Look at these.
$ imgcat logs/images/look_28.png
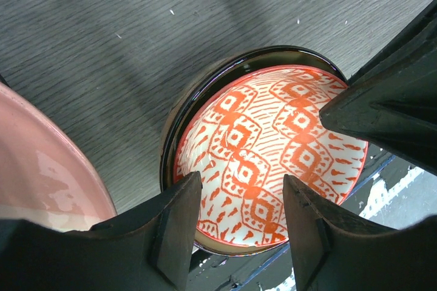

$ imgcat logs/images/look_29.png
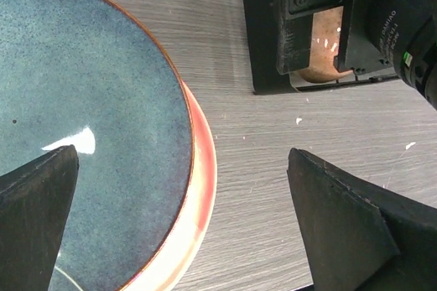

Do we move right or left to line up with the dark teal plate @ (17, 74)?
left
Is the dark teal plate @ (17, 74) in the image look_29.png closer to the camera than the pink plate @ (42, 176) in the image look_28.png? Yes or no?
no
